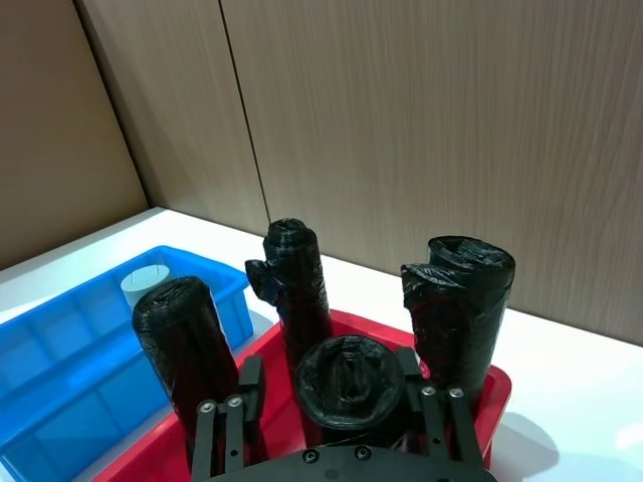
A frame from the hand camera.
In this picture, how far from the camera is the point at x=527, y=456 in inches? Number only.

11

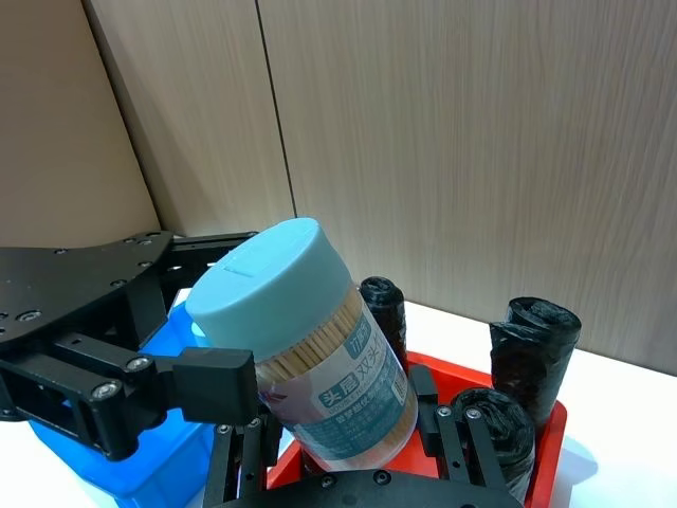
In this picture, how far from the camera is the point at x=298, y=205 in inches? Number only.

25

